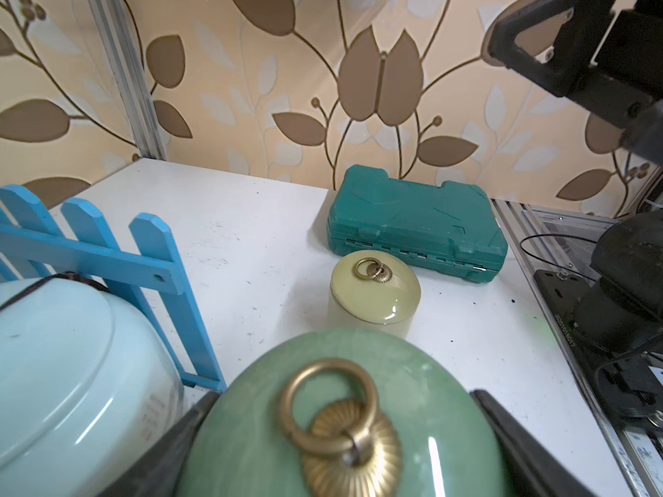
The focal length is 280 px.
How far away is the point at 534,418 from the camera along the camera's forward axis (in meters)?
0.244

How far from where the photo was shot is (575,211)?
1.795ft

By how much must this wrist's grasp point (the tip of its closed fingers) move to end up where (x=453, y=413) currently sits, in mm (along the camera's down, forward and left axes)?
(-12, -29, -24)

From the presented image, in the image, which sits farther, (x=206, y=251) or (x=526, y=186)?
(x=526, y=186)

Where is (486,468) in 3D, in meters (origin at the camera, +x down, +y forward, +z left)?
(0.048, 0.063, -0.036)

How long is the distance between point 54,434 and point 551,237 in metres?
0.614

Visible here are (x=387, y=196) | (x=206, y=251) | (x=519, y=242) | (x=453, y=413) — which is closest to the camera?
(x=453, y=413)

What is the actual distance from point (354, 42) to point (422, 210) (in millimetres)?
295

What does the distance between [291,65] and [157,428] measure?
1.733ft

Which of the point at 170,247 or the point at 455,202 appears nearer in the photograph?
the point at 170,247

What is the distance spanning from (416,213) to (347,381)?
0.349 metres

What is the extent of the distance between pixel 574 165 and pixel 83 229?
703 millimetres

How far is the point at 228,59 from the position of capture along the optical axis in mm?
515

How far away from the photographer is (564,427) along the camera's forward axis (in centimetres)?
24.0

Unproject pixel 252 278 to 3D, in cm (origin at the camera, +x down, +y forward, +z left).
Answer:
(3.5, 35.0, 9.7)

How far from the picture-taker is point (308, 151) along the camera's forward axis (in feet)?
1.924

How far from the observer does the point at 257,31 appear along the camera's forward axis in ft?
1.577

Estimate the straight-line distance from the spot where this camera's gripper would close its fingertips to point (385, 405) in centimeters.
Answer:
3.4

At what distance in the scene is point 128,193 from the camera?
0.476m

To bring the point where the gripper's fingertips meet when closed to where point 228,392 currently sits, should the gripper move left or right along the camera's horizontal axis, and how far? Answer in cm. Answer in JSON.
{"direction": "left", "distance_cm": 3.2}

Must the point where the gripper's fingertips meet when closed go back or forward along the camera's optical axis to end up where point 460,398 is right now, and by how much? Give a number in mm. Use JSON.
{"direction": "back", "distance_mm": 25}

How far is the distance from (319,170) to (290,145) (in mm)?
77

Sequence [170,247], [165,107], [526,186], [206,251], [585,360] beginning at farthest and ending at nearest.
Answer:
1. [165,107]
2. [526,186]
3. [206,251]
4. [585,360]
5. [170,247]

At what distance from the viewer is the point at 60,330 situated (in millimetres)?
133

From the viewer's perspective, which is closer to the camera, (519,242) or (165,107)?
(519,242)

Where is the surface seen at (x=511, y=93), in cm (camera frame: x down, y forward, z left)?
(-25.0, 45.6, -31.0)

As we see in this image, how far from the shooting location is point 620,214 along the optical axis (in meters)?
0.533
